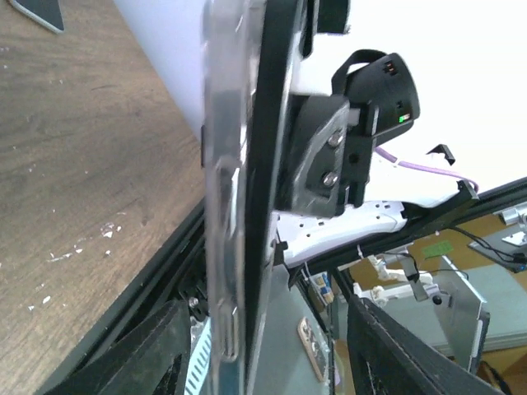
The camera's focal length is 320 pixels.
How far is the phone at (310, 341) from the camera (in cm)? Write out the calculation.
Real size ≈ 14.9 cm
Edge pixels: (301, 320), (324, 375)
Apparent size = √((324 − 301)² + (375 − 320)²) = 60 px
Depth = focal length × real size / apparent size = 320 × 14.9 / 60 = 79.5 cm
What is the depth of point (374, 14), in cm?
63.4
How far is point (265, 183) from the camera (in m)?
0.094
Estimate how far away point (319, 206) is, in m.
0.159
